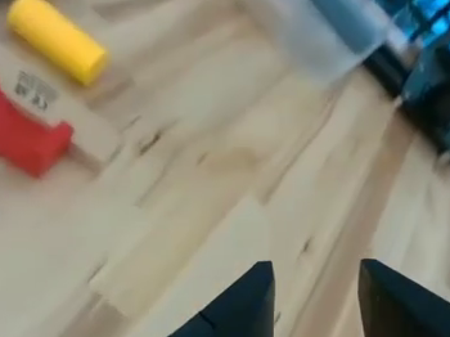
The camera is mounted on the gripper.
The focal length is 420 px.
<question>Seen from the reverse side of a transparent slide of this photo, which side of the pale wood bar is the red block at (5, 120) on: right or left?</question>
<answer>right</answer>
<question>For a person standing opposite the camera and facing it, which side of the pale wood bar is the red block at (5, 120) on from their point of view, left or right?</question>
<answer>right</answer>
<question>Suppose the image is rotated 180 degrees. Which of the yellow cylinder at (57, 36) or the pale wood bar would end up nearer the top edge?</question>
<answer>the pale wood bar</answer>
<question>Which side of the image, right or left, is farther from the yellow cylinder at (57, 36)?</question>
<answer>right</answer>
